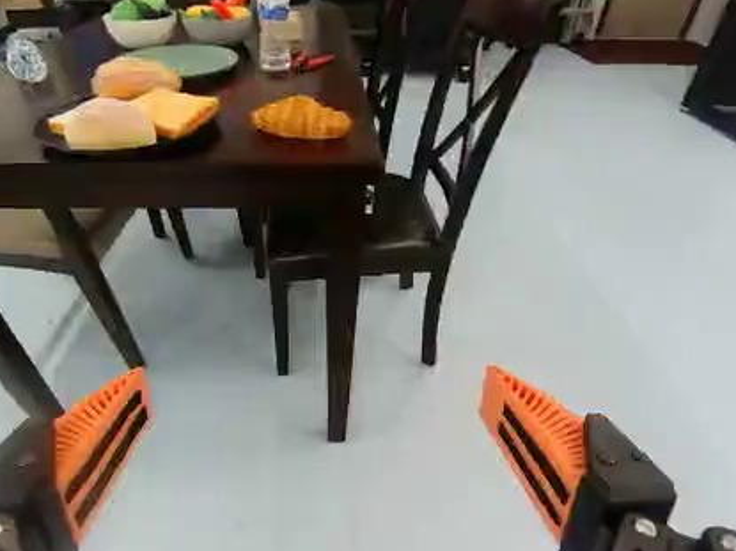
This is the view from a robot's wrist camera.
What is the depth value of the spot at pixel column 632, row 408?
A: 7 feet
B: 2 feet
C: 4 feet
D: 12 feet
C: 4 feet
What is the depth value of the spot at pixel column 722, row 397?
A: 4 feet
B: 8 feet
A: 4 feet
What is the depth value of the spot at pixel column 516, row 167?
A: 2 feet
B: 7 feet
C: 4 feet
B: 7 feet
